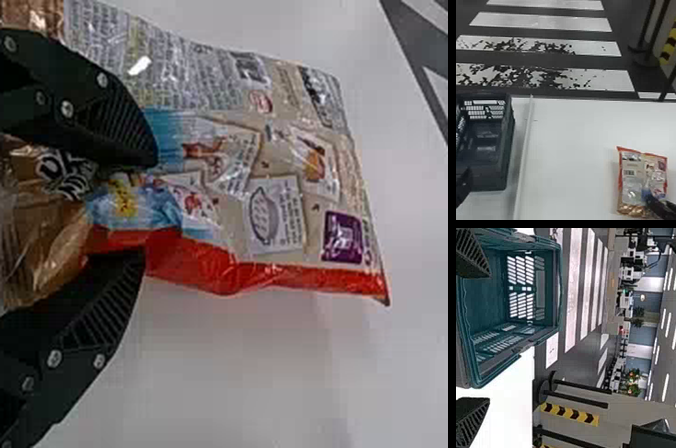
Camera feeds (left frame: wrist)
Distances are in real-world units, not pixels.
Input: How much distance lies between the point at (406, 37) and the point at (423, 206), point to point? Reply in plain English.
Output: Looks like 329.4cm.
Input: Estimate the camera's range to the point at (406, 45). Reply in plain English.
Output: Its depth is about 298.6cm.
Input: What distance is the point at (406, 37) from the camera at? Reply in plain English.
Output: Its depth is about 305.9cm.
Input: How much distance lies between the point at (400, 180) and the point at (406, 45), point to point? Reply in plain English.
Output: Estimated: 318.0cm.
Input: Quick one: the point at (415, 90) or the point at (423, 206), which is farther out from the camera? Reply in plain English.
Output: The point at (415, 90), I'd say.
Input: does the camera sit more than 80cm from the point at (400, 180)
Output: no
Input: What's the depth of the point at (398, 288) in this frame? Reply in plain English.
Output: About 31.1cm from the camera.
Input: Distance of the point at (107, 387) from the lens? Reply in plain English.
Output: It's roughly 17.9cm from the lens.
